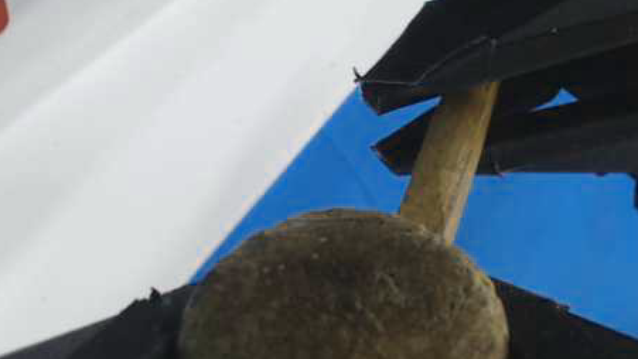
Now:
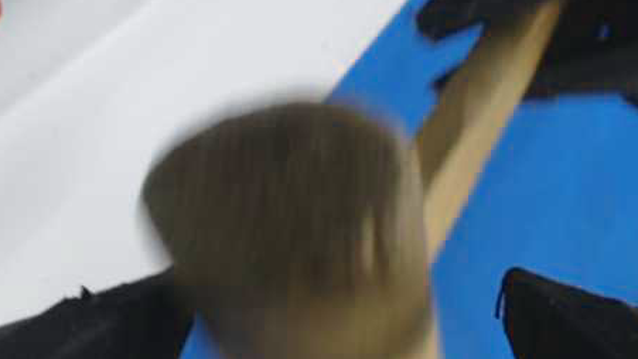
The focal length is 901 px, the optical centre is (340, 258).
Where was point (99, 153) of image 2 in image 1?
[103, 166]
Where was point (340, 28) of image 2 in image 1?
[348, 45]
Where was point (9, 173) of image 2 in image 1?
[10, 184]
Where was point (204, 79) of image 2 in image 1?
[210, 93]
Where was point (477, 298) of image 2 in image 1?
hidden
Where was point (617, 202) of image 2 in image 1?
[619, 225]
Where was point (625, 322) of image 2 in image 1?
on the gripper
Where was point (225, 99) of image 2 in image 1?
[231, 114]
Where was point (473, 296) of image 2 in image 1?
hidden
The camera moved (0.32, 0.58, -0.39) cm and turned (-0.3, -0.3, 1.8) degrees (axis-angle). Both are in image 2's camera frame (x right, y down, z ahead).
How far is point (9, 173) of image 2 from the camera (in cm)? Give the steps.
Match in image 1: (10, 184)
Lens distortion: small
Without the rotation = (10, 184) rotated by (0.3, 0.3, -1.8) degrees = (13, 190)
Parallax in y = 190 − 173 = 17 px
Pixels from centre = 190 − 258 = -68 px
Depth = (focal length × move down − pixels from centre × move ahead) ÷ parallax = (901 × 0.58 − (-68) × (-0.39)) ÷ 17 = (522.58 − 26.52) ÷ 17 = 496.06 ÷ 17 = 29.2 cm
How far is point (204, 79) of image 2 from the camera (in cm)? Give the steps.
Match in image 1: (210, 93)
Lens distortion: small
Without the rotation = (210, 93) rotated by (0.3, 0.3, -1.8) degrees = (209, 92)
Parallax in y = 92 − 79 = 13 px
Pixels from centre = 92 − 258 = -166 px
Depth = (focal length × move down − pixels from centre × move ahead) ÷ parallax = (901 × 0.58 − (-166) × (-0.39)) ÷ 13 = (522.58 − 64.74) ÷ 13 = 457.84 ÷ 13 = 35.2 cm
